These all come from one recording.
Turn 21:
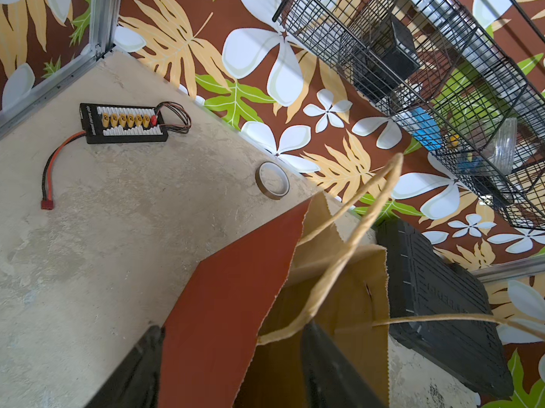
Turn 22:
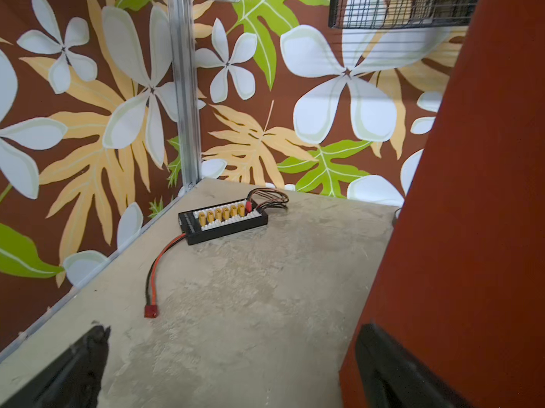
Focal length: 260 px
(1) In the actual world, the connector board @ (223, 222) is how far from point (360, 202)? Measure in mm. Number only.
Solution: 277
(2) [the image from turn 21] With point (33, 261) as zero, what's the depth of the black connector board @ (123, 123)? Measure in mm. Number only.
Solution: 131
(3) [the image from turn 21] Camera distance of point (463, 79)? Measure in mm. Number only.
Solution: 480
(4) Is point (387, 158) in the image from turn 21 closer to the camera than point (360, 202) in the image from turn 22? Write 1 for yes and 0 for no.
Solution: 0
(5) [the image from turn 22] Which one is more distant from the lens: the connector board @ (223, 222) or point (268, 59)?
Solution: point (268, 59)
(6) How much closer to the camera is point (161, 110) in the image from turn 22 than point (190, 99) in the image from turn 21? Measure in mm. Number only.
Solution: 88
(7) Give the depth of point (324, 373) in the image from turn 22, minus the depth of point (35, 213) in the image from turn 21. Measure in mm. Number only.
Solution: -63
